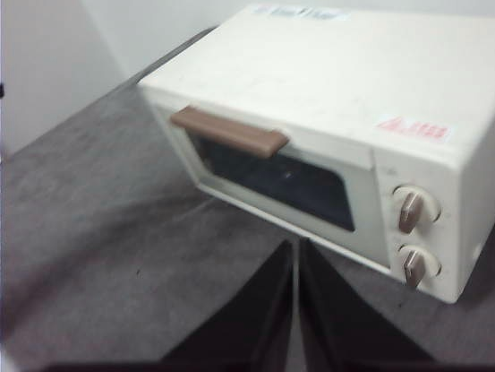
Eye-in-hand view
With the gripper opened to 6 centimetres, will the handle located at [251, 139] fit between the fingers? yep
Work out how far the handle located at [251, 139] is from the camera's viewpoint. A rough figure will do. roughly 35 centimetres
